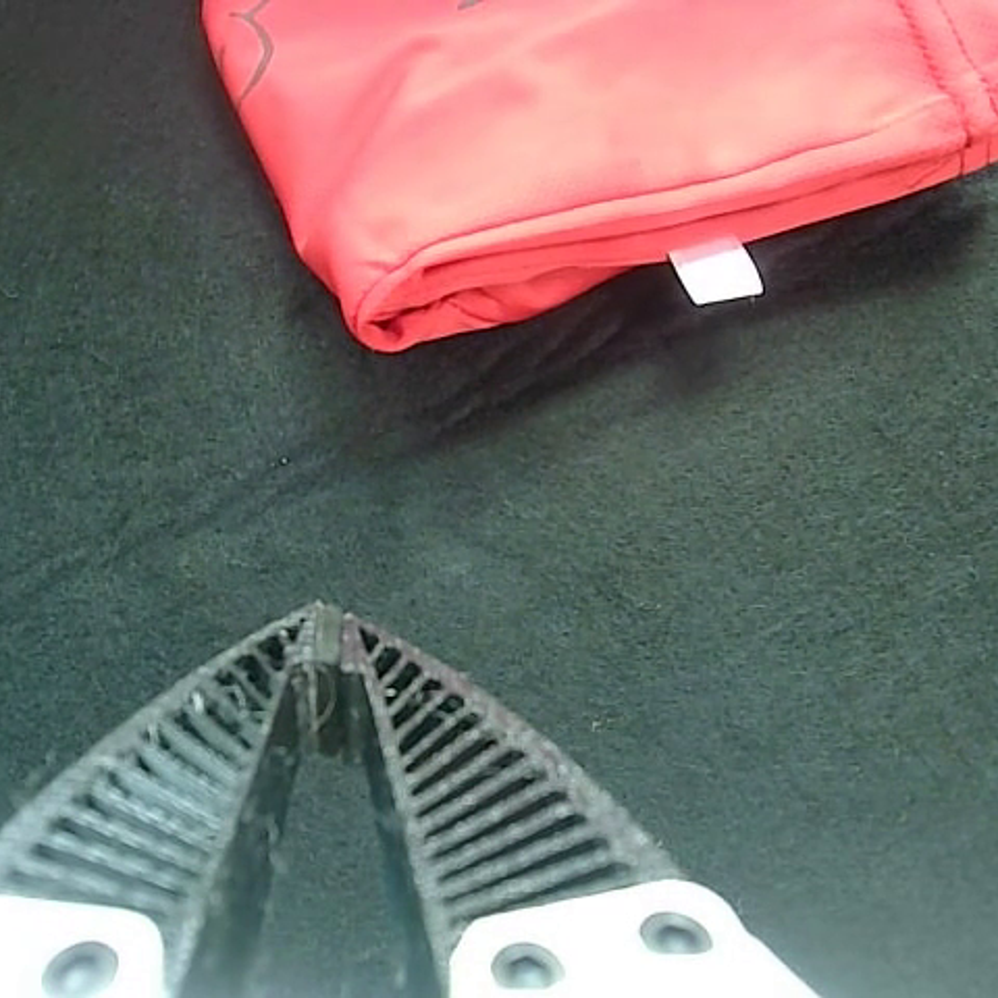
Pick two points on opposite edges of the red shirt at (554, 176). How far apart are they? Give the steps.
Actual size ~ 14.9 cm
Edges: (265, 176), (963, 176)
Apparent size = 963 - 265 = 698 px
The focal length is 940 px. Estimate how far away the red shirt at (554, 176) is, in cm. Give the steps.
Distance from the camera = focal length * actual size / apparent size = 940 * 14.9 / 698 = 20.1 cm
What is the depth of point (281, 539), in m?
0.209
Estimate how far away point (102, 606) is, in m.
0.212
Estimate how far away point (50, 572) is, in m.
0.216
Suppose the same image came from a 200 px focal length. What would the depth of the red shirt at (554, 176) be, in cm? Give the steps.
Distance from the camera = focal length * actual size / apparent size = 200 * 14.9 / 698 = 4.3 cm
